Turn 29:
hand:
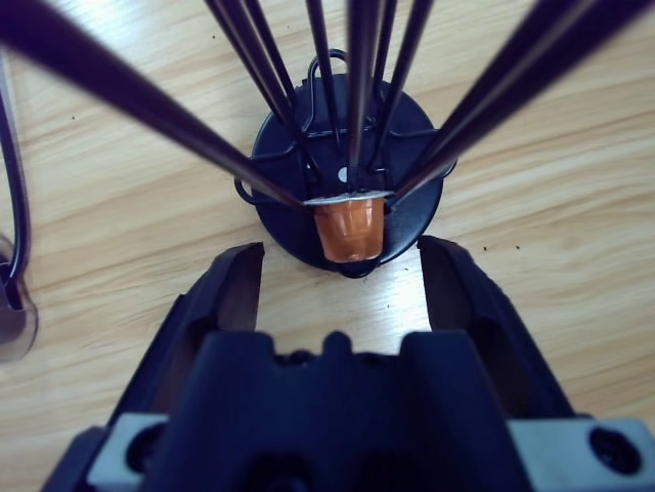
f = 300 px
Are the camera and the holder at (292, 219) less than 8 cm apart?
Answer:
nope
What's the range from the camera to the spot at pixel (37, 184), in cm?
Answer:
18.9
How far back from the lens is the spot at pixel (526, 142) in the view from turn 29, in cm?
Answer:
17.6
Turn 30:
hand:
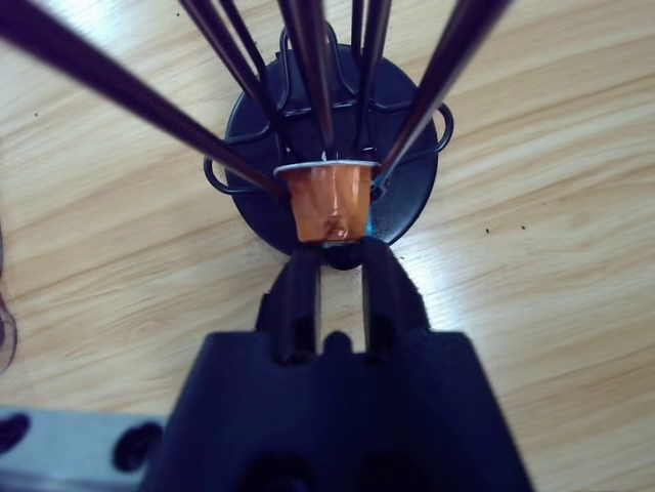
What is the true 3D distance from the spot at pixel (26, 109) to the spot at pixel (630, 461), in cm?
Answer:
41.7
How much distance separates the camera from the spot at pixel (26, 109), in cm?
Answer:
17.0
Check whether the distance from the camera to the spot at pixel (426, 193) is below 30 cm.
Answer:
yep
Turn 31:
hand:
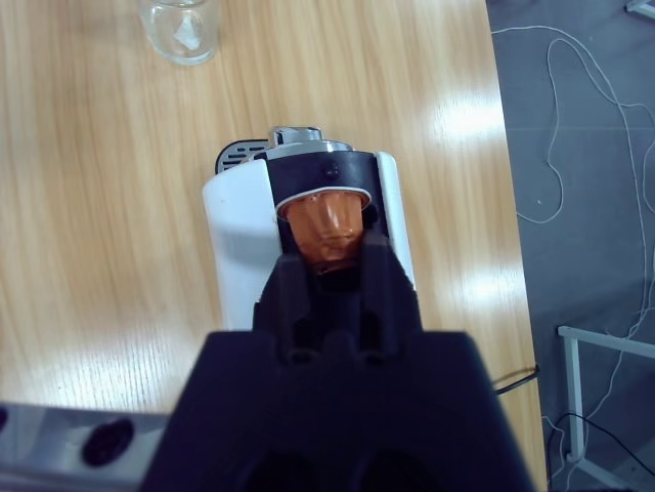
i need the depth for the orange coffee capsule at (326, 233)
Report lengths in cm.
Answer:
10.9
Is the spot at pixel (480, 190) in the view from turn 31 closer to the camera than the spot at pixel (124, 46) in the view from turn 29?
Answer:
nope
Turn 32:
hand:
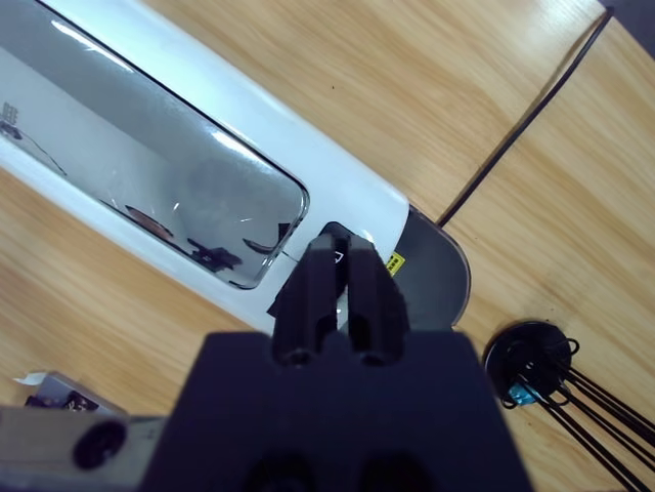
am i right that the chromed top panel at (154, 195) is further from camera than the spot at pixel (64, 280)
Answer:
nope
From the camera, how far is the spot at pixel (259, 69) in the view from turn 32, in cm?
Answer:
30.6
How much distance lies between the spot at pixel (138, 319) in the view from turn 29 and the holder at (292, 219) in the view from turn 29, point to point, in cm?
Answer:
11.8
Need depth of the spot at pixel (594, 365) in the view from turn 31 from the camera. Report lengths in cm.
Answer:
167.6
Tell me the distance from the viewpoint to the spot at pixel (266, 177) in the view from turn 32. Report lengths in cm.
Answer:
11.9
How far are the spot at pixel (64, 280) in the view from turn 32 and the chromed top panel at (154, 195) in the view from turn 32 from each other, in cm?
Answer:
32.3
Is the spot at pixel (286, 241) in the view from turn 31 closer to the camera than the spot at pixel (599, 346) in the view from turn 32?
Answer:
yep
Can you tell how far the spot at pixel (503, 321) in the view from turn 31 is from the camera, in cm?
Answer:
44.7
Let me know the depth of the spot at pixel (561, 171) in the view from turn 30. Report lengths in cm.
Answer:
16.0
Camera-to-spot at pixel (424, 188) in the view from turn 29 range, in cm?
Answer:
17.3
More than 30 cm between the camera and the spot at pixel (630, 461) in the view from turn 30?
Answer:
nope
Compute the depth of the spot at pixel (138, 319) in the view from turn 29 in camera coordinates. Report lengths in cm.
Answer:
19.2
